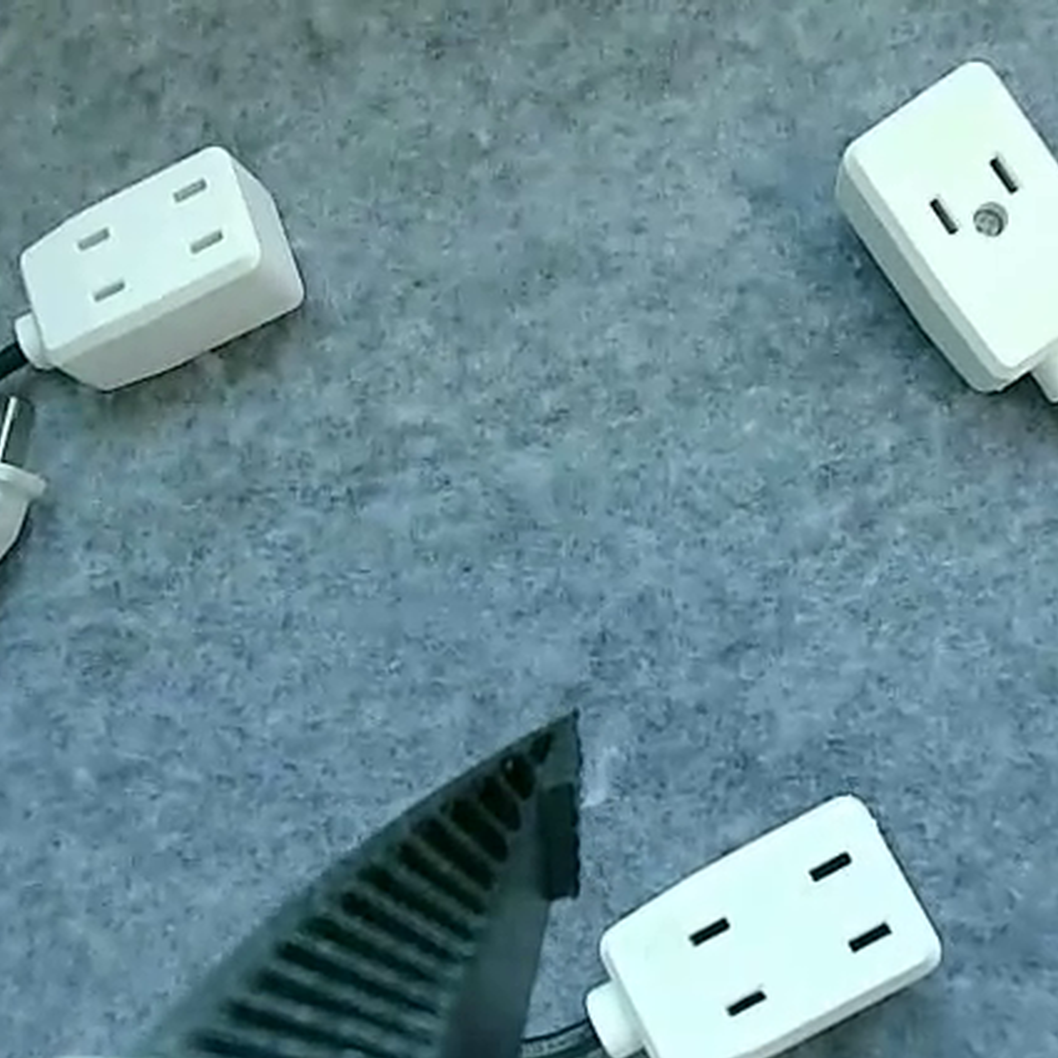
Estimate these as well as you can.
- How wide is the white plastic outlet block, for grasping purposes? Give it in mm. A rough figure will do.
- roughly 29mm
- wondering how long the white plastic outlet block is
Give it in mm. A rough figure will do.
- Probably 54mm.
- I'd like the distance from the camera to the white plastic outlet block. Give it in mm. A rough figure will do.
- Depth: 172mm.
